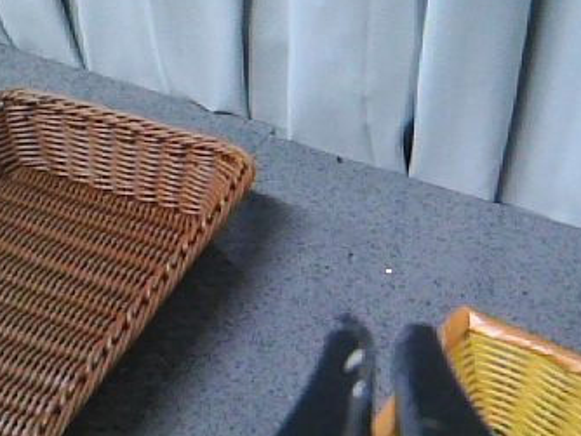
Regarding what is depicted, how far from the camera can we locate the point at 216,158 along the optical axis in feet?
2.099

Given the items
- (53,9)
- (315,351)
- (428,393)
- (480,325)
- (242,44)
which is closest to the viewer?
(428,393)

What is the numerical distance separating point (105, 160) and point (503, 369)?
1.146 ft

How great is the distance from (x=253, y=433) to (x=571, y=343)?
0.740ft

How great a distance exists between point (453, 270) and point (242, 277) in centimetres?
15.7

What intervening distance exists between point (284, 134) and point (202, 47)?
0.341 feet

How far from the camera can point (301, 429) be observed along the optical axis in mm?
86

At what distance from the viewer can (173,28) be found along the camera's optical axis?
73.5cm

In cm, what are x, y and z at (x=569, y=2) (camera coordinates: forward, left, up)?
(58.0, -19.7, 15.2)

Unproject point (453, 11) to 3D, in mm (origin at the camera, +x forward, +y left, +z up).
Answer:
(588, -115, 147)

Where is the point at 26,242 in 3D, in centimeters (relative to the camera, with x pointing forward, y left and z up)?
(64.7, 19.0, -1.7)

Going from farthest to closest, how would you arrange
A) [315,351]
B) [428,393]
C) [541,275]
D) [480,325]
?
[541,275]
[315,351]
[480,325]
[428,393]

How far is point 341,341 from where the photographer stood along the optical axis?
10.7 cm

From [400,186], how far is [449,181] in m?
0.041

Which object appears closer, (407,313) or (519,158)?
(407,313)

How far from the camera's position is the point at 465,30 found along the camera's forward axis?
0.596 m

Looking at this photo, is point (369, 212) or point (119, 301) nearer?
point (119, 301)

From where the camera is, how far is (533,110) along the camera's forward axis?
64.7 centimetres

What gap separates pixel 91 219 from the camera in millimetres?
663

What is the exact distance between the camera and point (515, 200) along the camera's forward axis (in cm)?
70.0

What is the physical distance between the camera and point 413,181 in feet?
2.344

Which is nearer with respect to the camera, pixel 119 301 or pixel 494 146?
pixel 119 301

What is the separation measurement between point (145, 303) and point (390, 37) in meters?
0.264
